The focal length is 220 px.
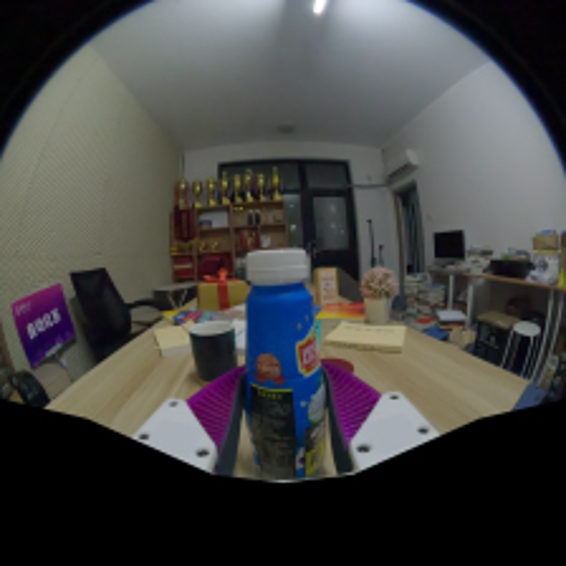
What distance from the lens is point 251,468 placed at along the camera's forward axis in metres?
0.163

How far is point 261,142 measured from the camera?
3332 mm

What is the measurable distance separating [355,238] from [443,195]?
1.812m

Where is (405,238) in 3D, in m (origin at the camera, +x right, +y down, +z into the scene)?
(2.277, -0.808, 3.653)

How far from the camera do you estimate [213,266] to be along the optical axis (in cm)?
307.2

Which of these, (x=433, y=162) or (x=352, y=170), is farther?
(x=352, y=170)

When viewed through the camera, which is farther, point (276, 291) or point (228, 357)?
point (228, 357)

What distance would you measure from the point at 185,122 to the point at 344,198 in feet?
9.675

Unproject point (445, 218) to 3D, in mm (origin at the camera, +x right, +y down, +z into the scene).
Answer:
(2124, -831, 2224)

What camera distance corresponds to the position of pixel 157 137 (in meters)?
2.159

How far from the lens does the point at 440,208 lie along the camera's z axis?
7.512 ft

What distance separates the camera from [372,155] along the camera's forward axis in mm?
3539

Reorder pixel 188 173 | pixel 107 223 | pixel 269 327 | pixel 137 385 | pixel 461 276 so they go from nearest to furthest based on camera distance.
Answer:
pixel 269 327 → pixel 137 385 → pixel 107 223 → pixel 461 276 → pixel 188 173

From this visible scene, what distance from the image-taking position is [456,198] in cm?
191.1

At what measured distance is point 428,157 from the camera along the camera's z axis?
2.220m

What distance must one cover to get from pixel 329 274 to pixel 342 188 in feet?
10.665

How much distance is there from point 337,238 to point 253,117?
7.993 feet

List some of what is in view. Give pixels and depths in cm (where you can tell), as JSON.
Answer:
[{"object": "wooden table", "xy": [430, 380], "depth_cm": 28.6}, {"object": "purple sign", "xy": [41, 324]}, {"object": "blue bottle", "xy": [284, 355], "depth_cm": 10.1}, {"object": "monitor", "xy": [451, 248], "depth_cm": 212.5}, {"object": "yellow box", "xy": [223, 294], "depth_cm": 87.7}, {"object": "black chair", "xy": [102, 309], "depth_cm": 111.0}]
